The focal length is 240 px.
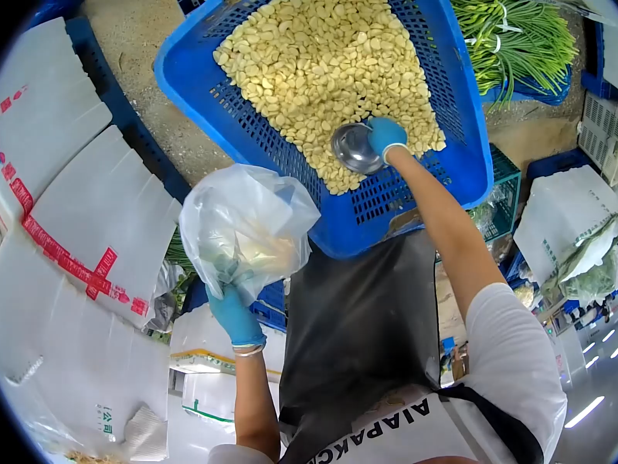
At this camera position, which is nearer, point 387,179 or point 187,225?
point 187,225

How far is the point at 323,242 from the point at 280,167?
18.9cm

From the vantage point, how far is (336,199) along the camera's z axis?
67.2cm

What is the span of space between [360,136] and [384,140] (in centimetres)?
15.0

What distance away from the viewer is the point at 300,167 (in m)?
0.574

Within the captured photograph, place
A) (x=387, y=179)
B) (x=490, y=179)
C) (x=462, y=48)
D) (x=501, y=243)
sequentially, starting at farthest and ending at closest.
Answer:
(x=501, y=243) → (x=387, y=179) → (x=490, y=179) → (x=462, y=48)

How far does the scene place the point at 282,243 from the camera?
429 mm

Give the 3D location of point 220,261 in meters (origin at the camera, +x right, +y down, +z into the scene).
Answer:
(-0.152, 0.050, 0.388)

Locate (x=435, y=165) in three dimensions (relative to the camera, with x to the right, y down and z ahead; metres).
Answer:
(0.328, -0.173, 0.540)

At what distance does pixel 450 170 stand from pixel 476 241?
0.291m

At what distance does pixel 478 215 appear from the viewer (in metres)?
0.792

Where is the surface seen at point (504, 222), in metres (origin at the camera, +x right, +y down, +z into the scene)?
(0.966, -0.045, 0.883)

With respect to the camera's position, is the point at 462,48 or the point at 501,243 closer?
the point at 462,48

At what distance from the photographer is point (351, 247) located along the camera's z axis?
0.553m

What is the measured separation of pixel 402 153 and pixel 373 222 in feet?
0.670

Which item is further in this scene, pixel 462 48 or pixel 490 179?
pixel 490 179

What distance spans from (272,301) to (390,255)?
36.30 inches

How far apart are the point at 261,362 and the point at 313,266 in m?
0.265

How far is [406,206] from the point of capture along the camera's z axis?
1.757ft

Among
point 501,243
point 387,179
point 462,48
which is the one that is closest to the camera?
point 462,48

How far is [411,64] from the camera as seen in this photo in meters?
0.388

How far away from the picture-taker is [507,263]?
1446 millimetres

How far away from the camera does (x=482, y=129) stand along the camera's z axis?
1.000 feet
